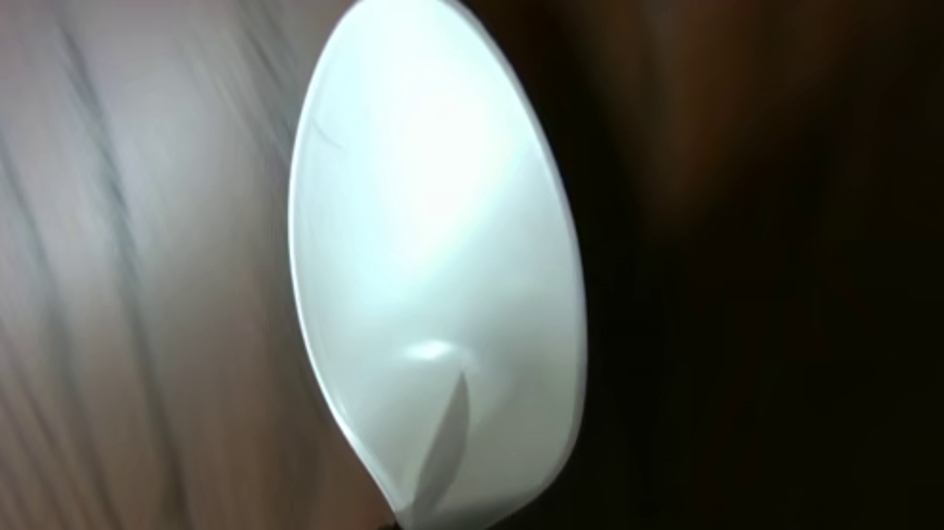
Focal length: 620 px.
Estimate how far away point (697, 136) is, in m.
0.07
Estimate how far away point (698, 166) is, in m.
0.07
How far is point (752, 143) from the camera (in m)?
0.07
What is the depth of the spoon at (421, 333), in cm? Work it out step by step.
True size ≈ 3.8 cm
Opposite edges: (311, 361), (582, 293)
Size in the image = sqrt((582 - 311)^2 + (361 - 293)^2) = 279 px
Distance = focal length * true size / size in the image = 620 * 3.8 / 279 = 8.4 cm
